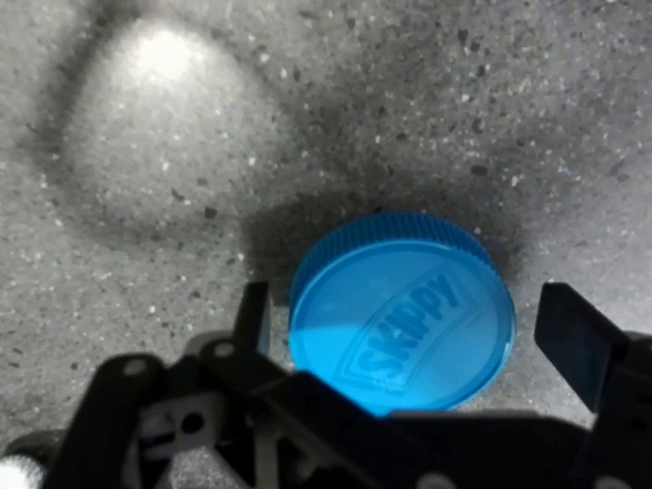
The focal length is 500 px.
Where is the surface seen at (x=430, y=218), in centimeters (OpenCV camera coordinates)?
(3.2, -0.8, 15.5)

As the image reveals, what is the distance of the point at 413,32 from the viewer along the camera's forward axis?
0.442ft

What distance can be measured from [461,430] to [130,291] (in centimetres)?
12.2

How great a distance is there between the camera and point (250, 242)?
16.2cm

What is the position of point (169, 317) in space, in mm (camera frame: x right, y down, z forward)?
(-56, 26, 175)

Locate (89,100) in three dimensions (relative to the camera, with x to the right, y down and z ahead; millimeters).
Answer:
(-68, -42, 142)

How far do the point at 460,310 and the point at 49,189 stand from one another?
13.3 centimetres

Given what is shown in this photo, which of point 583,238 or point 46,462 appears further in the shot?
point 46,462

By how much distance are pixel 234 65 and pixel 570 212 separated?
0.111m

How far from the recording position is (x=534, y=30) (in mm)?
135

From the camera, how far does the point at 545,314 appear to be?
157mm

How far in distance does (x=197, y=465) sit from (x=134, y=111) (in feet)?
0.485

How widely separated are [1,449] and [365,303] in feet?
0.569

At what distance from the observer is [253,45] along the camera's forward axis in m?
0.136

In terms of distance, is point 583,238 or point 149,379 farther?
point 583,238

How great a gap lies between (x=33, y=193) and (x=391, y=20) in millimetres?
120

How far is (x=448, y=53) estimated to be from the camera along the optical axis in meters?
0.137

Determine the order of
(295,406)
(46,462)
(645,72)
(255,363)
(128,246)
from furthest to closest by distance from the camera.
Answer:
(46,462)
(128,246)
(645,72)
(255,363)
(295,406)

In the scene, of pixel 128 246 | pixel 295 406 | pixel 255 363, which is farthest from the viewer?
pixel 128 246

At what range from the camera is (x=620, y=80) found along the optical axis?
14.1cm

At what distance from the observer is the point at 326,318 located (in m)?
0.154

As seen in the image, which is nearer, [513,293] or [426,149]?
[426,149]

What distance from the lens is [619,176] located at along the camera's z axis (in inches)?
6.04
